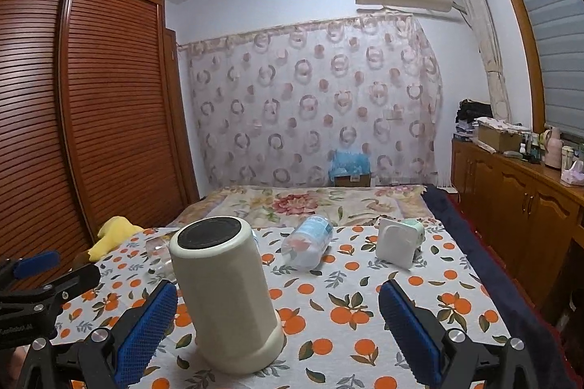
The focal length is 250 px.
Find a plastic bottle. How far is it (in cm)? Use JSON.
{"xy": [308, 242], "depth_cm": 33.1}
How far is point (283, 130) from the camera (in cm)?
214.3
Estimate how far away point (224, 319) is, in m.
0.180
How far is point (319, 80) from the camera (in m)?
1.906
